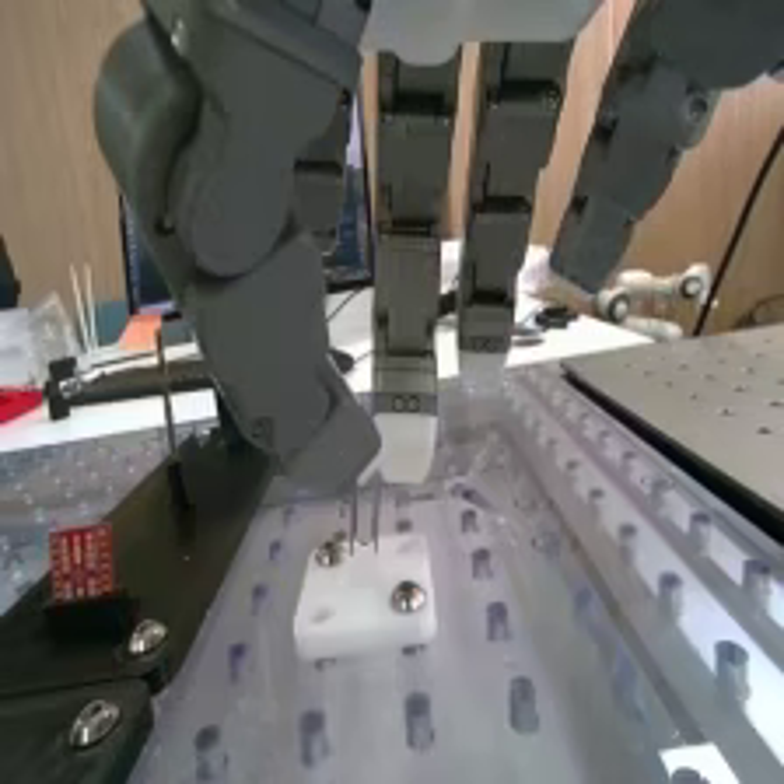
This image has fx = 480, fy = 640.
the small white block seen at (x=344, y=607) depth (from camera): 134 mm
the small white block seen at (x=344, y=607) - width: 39 mm
